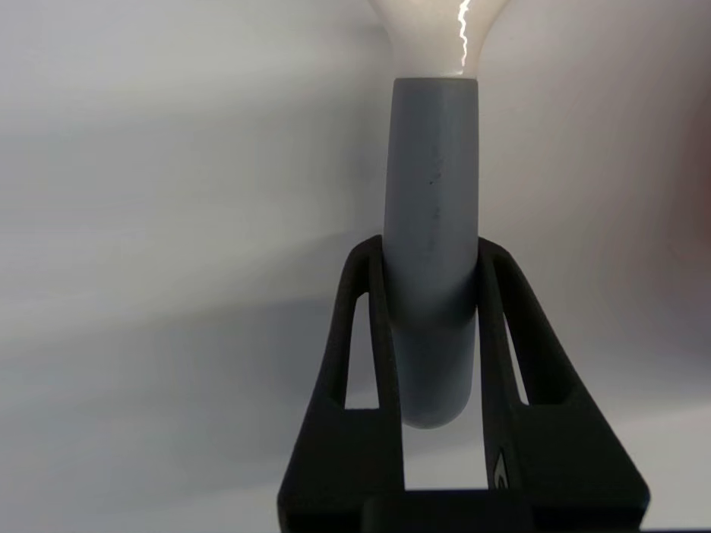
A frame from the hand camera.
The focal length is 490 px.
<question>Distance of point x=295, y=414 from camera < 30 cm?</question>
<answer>yes</answer>
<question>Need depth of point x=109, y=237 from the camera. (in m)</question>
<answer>approx. 0.137 m</answer>
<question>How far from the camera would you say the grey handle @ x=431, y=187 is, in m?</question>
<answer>approx. 0.107 m</answer>
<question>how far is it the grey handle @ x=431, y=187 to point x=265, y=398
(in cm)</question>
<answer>approx. 8.7 cm</answer>
